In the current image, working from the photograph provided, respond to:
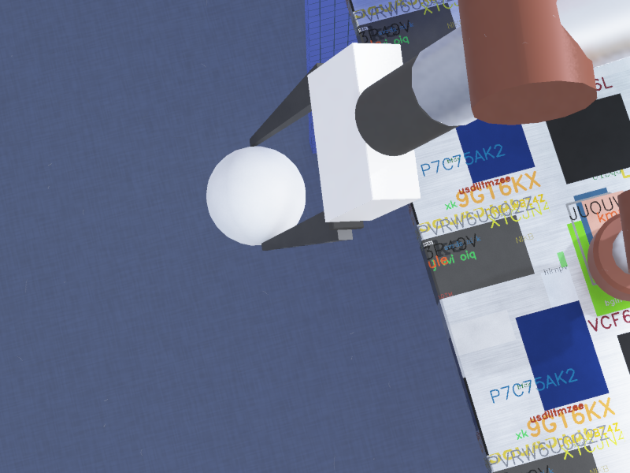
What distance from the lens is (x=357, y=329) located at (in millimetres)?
2073

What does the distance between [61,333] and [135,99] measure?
0.382 metres

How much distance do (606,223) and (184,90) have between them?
3.528 feet

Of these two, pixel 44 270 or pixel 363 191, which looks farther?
pixel 44 270

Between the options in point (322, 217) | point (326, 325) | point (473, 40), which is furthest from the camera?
point (326, 325)

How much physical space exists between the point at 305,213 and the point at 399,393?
12.15 inches

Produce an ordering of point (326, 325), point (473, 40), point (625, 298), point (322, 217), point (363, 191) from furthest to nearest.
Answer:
point (326, 325)
point (625, 298)
point (322, 217)
point (363, 191)
point (473, 40)

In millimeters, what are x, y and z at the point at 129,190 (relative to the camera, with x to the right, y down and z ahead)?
(-284, -71, 2128)

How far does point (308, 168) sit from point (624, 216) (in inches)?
40.99

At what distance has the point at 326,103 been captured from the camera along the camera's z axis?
0.799 meters

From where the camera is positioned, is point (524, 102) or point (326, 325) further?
point (326, 325)

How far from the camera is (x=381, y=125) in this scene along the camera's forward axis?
2.407 feet

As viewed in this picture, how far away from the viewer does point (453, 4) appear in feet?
4.288

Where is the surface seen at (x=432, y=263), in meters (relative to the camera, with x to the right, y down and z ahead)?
(0.106, 0.024, 1.246)

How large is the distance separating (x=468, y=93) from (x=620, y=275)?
586mm

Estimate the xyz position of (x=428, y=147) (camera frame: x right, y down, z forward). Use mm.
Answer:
(104, -81, 1273)

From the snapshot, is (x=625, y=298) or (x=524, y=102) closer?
(x=524, y=102)

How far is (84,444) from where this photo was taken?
203.4 cm

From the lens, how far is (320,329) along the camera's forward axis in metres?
2.073

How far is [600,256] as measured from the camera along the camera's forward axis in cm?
121.0

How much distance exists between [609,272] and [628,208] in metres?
0.097

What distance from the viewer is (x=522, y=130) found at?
1276 mm

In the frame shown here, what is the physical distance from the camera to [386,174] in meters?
0.760
